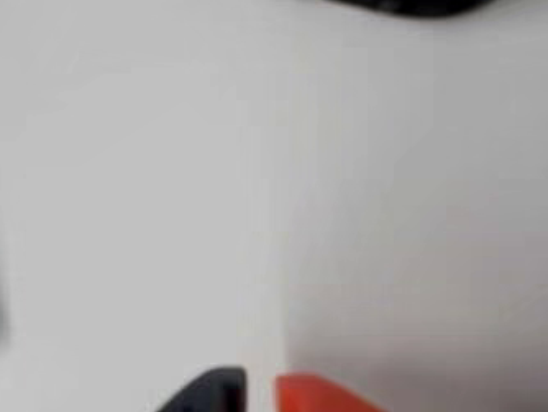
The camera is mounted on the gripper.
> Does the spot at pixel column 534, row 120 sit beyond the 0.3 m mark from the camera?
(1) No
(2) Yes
(2) Yes
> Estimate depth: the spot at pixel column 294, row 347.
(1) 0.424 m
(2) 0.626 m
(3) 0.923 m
(1) 0.424 m
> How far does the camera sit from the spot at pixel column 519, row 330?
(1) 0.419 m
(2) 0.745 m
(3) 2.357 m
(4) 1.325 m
(1) 0.419 m
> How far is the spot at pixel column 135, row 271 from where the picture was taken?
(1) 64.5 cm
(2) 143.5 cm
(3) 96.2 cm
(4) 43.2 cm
(4) 43.2 cm
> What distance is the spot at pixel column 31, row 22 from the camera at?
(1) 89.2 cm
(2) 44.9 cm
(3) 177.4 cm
(2) 44.9 cm
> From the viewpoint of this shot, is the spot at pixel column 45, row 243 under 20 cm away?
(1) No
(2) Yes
(1) No
